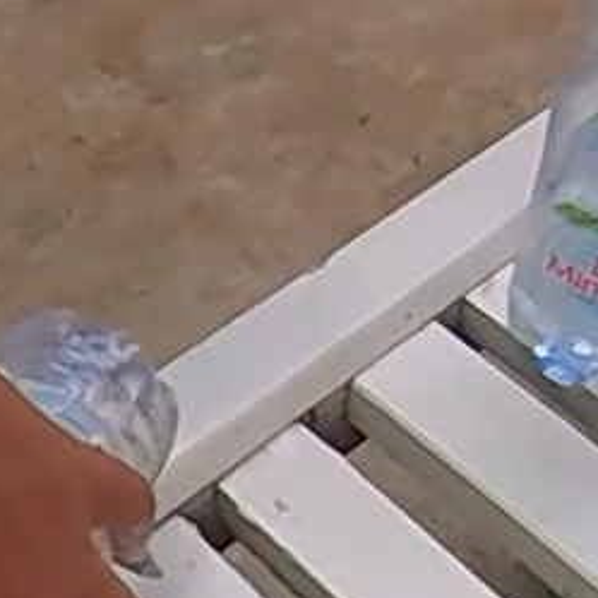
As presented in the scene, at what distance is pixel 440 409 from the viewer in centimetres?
52.6

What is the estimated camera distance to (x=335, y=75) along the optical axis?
129.5 centimetres

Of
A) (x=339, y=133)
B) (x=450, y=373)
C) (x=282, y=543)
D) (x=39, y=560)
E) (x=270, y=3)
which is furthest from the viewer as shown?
(x=270, y=3)

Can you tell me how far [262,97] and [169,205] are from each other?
164 millimetres

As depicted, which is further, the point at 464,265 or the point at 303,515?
the point at 464,265

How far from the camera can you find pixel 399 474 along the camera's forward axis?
52.6 centimetres

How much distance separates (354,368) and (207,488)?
7.5 centimetres

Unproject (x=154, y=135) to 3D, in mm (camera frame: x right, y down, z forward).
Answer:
(-128, -145, 1211)

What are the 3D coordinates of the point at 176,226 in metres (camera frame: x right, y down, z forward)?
(-0.103, -0.061, 1.155)

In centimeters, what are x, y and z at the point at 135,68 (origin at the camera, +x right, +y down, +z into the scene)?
(-14.9, -21.0, 123.8)

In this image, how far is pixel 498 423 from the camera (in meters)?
0.524

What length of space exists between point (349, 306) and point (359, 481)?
0.232ft

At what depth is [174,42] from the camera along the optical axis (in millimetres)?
1268

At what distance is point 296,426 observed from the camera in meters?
0.513

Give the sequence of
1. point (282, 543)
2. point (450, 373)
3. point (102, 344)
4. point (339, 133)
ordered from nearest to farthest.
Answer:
point (102, 344) < point (282, 543) < point (450, 373) < point (339, 133)

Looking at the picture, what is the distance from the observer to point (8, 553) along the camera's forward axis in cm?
31.7

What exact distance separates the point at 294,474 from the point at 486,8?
0.989 metres

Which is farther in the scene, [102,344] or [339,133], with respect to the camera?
[339,133]

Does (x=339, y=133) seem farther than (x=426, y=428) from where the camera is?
Yes

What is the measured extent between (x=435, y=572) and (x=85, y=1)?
0.988 m

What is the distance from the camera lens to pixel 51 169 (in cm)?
119.3

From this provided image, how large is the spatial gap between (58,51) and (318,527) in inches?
34.72

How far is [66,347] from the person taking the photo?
0.422 metres
